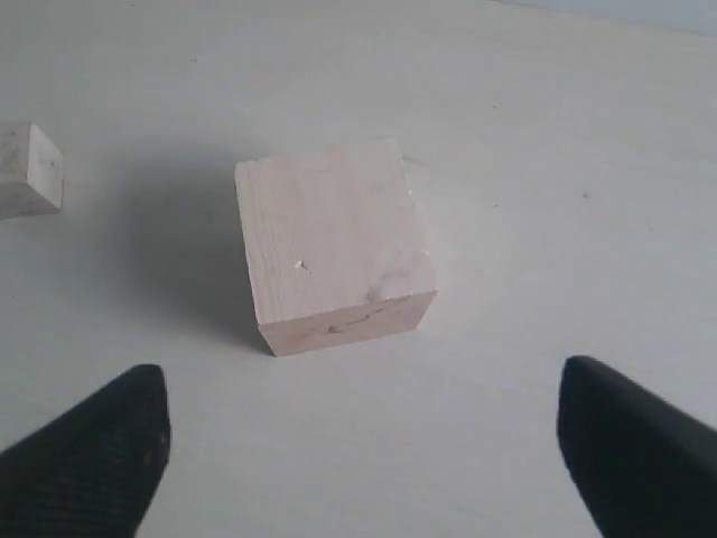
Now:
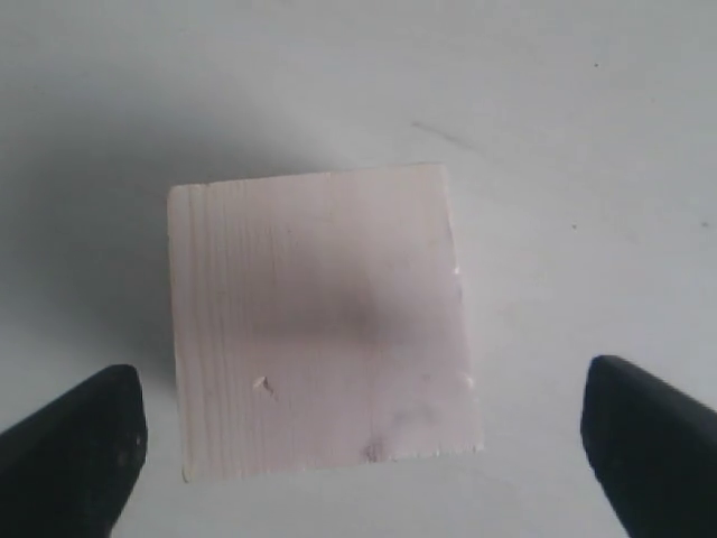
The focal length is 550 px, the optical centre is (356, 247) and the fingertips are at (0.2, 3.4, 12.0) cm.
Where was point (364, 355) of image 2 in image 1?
[360, 242]
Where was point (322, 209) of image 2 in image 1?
[324, 164]
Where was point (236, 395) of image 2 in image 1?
[285, 272]
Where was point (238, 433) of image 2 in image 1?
[288, 293]
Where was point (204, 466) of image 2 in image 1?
[269, 311]
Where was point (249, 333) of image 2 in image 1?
[289, 236]
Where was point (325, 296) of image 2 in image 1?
[333, 211]
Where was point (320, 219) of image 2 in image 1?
[324, 170]
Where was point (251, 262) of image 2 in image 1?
[286, 197]
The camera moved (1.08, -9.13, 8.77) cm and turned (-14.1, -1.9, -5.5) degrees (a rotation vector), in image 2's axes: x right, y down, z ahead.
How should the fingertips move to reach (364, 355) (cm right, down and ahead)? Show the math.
Match in image 1: (360, 242)
Lens distortion: small
Without the rotation = (360, 242) rotated by (14.1, 1.9, 5.5) degrees = (386, 105)
Parallax in y = 105 - 355 = -250 px
Pixels from centre = 105 - 247 = -142 px
Depth = (focal length × move down - pixels from centre × move ahead) / parallax = (550 × (-9.13) - (-142) × 8.77) / (-250) = (-5021.5 - (-1245.34)) / (-250) = -3776.16 / (-250) = 15.1 cm
Right of the camera = (x - centre x) × depth / focal length = (364 - 356) × 15.1 / 550 = 0.2 cm
Down from the camera = (y - centre y) × depth / focal length = (355 - 247) × 15.1 / 550 = 3.0 cm
From the fingertips = (right, down, depth) - fingertips = (0.2, 3.0, 15.1) - (0.2, 3.4, 12.0) = (0.0, -0.4, 3.1) cm
Between the fingers? no
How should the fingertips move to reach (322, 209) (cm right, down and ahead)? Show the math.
Match in image 1: (324, 164)
Lens distortion: small
Without the rotation = (324, 164) rotated by (14.1, 1.9, 5.5) degrees = (356, 15)
Parallax in y = 15 - 209 = -194 px
Pixels from centre = 15 - 247 = -232 px
Depth = (focal length × move down - pixels from centre × move ahead) / parallax = (550 × (-9.13) - (-232) × 8.77) / (-194) = (-5021.5 - (-2034.64)) / (-194) = -2986.86 / (-194) = 15.4 cm
Right of the camera = (x - centre x) × depth / focal length = (322 - 356) × 15.4 / 550 = -1.0 cm
Down from the camera = (y - centre y) × depth / focal length = (209 - 247) × 15.4 / 550 = -1.1 cm
From the fingertips = (right, down, depth) - fingertips = (-1.0, -1.1, 15.4) - (0.2, 3.4, 12.0) = (-1.2, -4.5, 3.4) cm
Between the fingers? no
